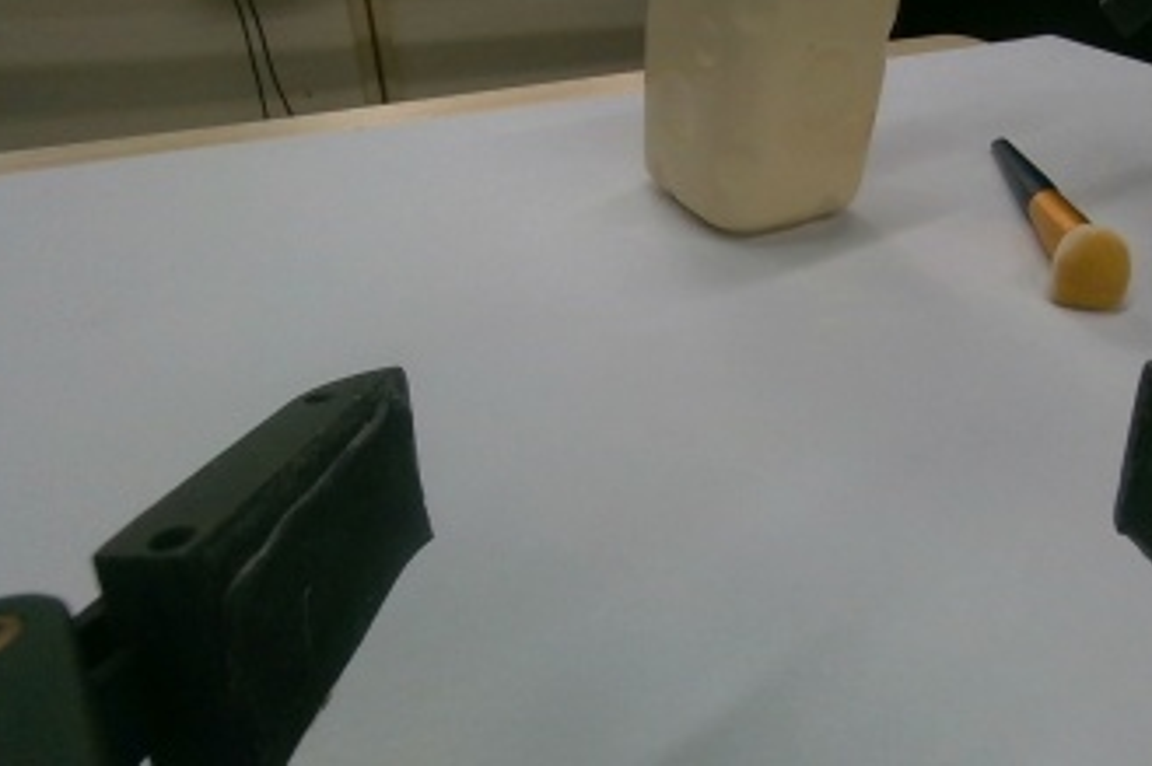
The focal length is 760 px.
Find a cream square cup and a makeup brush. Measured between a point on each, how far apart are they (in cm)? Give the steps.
Cream square cup: pixel (768, 26), depth ~ 26.8 cm
Makeup brush: pixel (1087, 250), depth ~ 28.9 cm
Gap in the image plane ~ 14.6 cm
Depth gap = 28.9 - 26.8 = 2.1 cm
Straight-line distance = sqrt(gap in the image plane**2 + depth gap**2) = sqrt(14.6**2 + 2.1**2) = 14.8 cm
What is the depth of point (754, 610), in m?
0.177
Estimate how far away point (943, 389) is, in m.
0.249
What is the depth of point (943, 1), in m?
1.321
